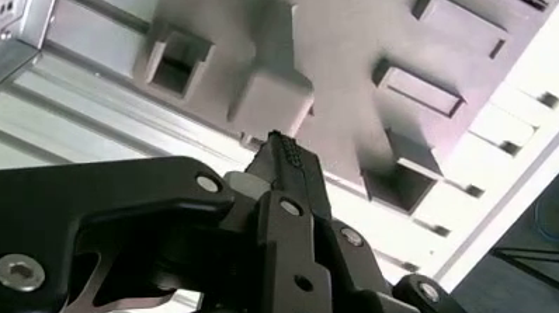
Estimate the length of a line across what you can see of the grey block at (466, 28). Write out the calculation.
Real span: about 5.9 cm
Endpoints: (418, 2), (502, 48)
Span in pixels = sqrt((502 - 418)^2 + (48 - 2)^2) = 96 px
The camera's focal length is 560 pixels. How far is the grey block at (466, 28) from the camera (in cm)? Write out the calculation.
Depth = focal length * real span / span in pixels = 560 * 5.9 / 96 = 34.4 cm
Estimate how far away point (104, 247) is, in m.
0.10
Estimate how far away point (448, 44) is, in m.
0.34
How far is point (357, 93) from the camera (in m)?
0.36
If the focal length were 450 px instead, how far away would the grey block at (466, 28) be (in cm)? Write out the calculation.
Depth = focal length * real span / span in pixels = 450 * 5.9 / 96 = 27.7 cm
